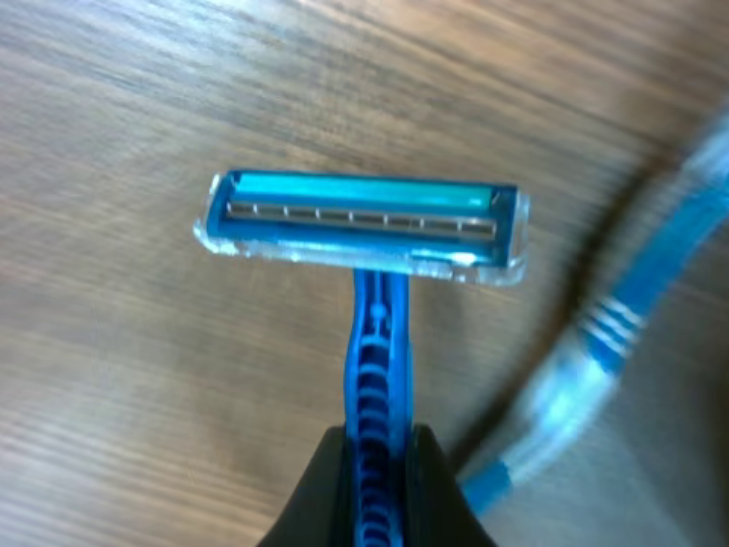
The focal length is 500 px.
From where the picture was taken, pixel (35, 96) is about 9.5 cm away.
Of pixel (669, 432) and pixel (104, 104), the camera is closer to pixel (104, 104).
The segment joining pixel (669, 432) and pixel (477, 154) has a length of 8.9 cm.
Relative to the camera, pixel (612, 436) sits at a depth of 12.3 cm.
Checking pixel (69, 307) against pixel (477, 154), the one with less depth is pixel (477, 154).
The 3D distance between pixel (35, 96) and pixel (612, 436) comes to 14.9 cm.
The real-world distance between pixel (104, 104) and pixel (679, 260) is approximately 11.2 cm.
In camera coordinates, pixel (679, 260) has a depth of 8.9 cm.
